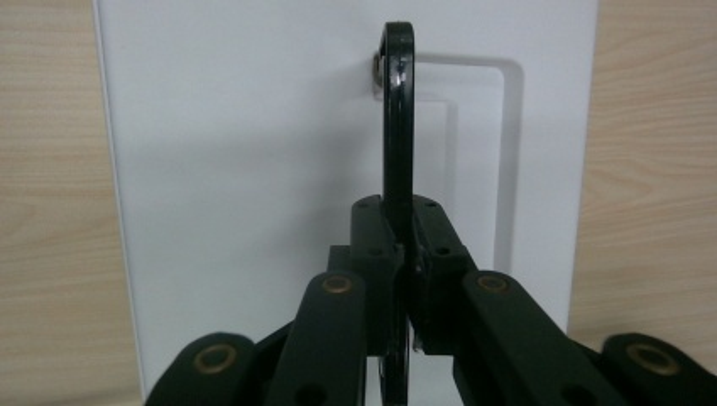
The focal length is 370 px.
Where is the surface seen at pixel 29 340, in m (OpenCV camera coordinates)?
(-0.235, 0.098, 0.260)

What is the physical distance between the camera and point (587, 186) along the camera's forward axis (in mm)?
322

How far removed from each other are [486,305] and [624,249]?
357 millimetres

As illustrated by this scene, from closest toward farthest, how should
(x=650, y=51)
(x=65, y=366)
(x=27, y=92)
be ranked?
1. (x=27, y=92)
2. (x=65, y=366)
3. (x=650, y=51)

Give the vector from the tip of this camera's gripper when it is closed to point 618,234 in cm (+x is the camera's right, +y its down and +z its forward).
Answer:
(23.1, 2.1, 22.5)

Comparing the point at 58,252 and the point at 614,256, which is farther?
the point at 614,256

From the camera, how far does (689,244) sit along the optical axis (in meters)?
0.357

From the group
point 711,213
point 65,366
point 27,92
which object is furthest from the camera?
point 711,213

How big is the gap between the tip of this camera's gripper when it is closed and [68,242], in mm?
254

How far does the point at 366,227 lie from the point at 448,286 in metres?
0.025

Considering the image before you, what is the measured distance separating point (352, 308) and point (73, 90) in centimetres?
26.9

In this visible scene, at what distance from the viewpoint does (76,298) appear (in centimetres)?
26.0

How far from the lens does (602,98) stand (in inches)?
12.21

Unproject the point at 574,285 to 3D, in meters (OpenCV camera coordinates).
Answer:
(0.200, 0.076, 0.338)

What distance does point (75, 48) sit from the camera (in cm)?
23.4

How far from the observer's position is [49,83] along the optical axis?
0.769ft

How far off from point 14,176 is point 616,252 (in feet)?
1.586

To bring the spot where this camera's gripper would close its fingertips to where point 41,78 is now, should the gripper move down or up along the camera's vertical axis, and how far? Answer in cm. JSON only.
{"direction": "up", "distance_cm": 8.7}

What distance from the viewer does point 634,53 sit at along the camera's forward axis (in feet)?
1.010

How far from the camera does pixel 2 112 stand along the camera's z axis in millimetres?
232

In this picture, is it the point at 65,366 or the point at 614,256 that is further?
the point at 614,256

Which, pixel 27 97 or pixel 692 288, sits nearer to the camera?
pixel 27 97

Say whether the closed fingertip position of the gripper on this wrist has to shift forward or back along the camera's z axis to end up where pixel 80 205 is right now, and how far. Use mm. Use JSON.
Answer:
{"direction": "forward", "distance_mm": 137}

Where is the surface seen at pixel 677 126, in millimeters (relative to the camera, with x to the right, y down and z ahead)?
(288, -70, 329)

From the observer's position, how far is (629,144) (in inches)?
12.72

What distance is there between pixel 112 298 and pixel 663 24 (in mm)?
490

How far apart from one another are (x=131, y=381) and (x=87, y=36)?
247 mm
